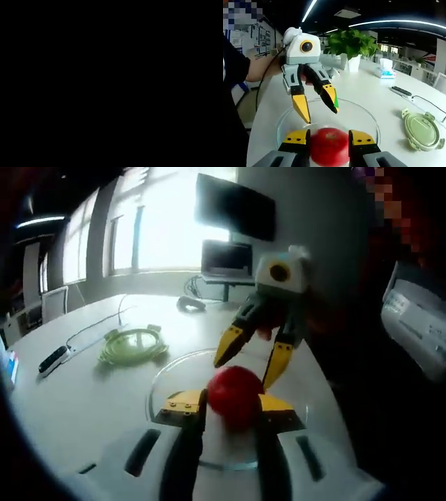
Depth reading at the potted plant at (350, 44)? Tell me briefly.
The depth is 0.552 m.
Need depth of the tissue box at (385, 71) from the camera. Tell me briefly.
0.571 m or so.
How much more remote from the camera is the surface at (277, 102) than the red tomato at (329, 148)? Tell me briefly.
0.180 m.
